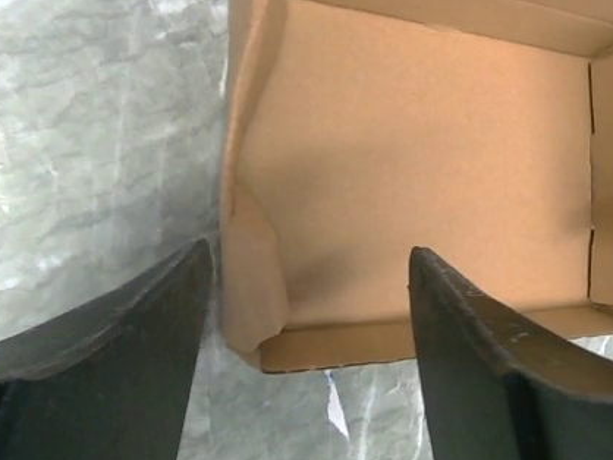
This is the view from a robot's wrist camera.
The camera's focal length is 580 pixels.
Is point x=90, y=129 nearer to the camera than point x=367, y=30, or the other way round?
point x=90, y=129
Give the depth of point x=154, y=431 relative to the camera. Answer in centimeters. Number only.
11
Okay, point x=186, y=91 versus point x=377, y=311: which one's closer to the camera?
point x=186, y=91
depth from camera for point x=313, y=169
Answer in centimeters. Number only.
23
